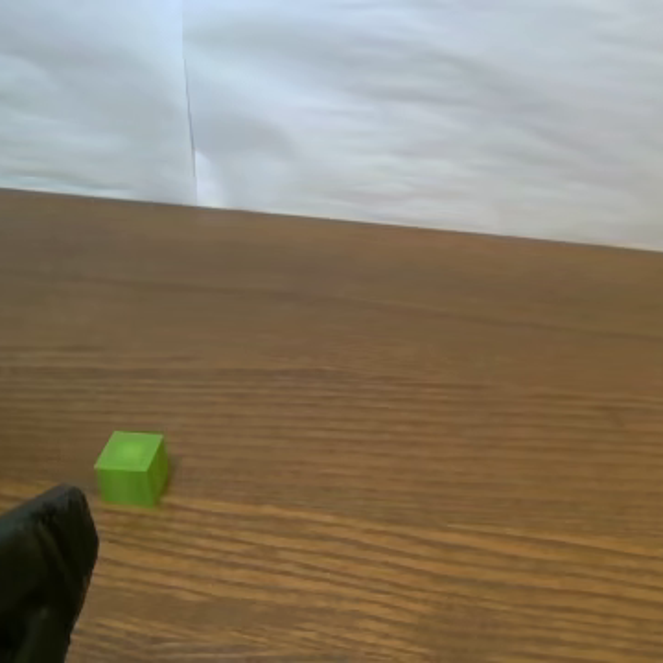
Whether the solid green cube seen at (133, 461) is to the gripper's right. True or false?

false

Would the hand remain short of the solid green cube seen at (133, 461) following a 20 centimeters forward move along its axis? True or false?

false

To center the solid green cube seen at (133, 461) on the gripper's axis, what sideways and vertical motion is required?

12.9 centimeters to the left, 12.2 centimeters down

